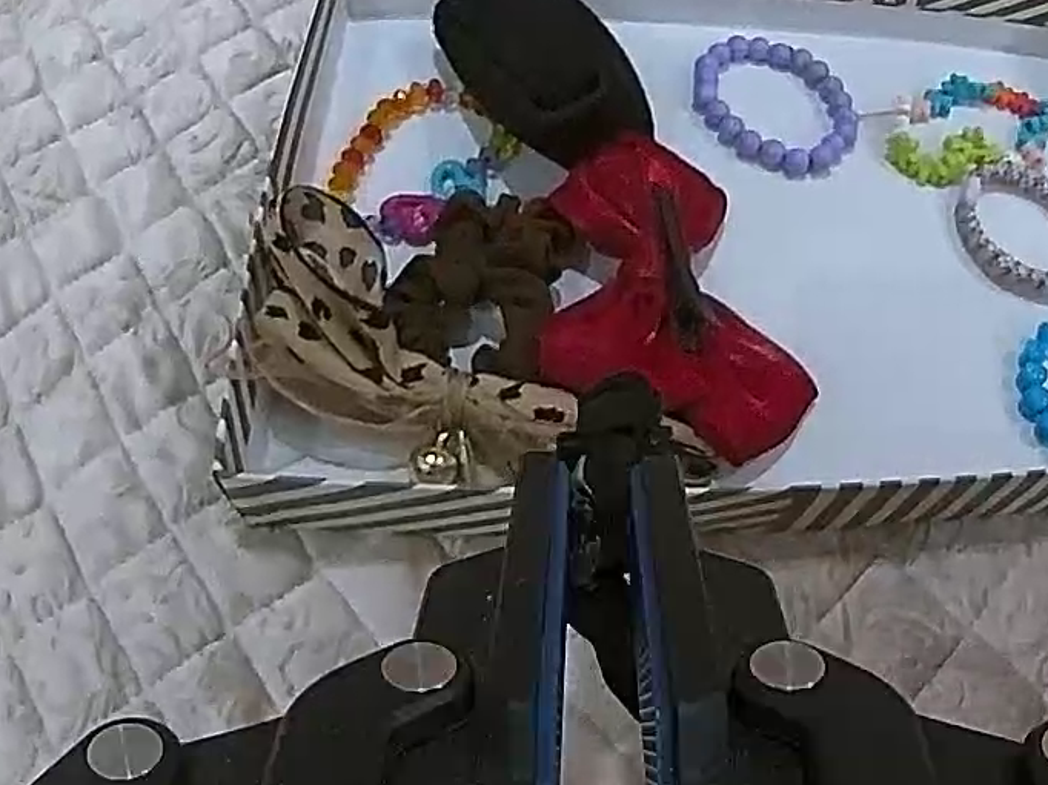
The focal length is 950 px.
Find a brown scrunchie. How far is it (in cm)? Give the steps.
Position in the image: (504, 258)
Opposite edges: (416, 256), (553, 301)
Size in the image = √((553 − 416)² + (301 − 256)²) = 144 px
True size ≈ 4.3 cm
Distance = focal length × true size / size in the image = 950 × 4.3 / 144 = 28.4 cm
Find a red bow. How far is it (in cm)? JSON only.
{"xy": [641, 203], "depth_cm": 28.8}
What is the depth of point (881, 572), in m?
0.251
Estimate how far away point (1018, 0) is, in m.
0.380
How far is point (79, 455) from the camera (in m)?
0.256
